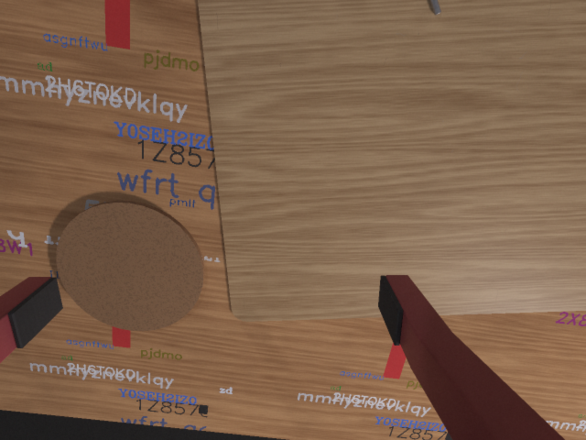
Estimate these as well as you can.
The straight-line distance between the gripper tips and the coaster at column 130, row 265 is 137 millimeters.
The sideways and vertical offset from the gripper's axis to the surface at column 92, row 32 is 75 millimeters to the left and 87 millimeters up.
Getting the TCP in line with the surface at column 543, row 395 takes 207 millimeters to the right and 151 millimeters down.
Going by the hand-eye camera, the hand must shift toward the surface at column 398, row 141 up.
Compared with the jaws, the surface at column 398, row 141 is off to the right.
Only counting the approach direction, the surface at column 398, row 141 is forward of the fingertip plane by 105 millimeters.
